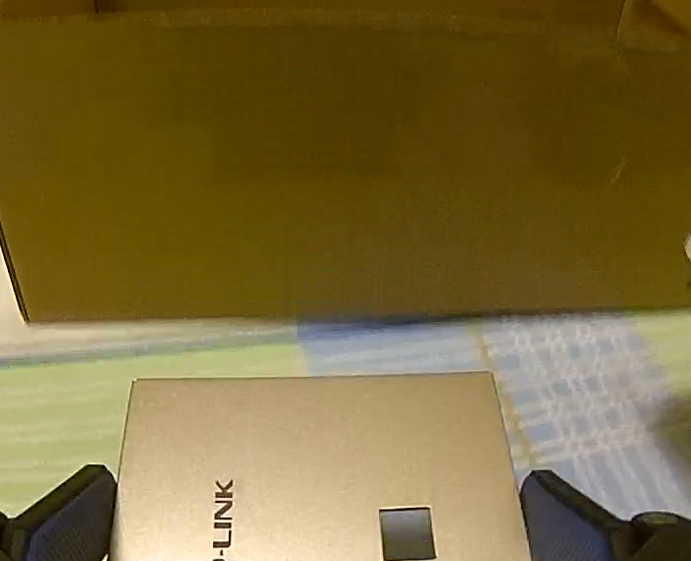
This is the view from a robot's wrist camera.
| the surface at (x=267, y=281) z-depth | 27.7 cm |
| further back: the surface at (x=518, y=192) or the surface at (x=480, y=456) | the surface at (x=518, y=192) |
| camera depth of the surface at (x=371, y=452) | 15.4 cm |
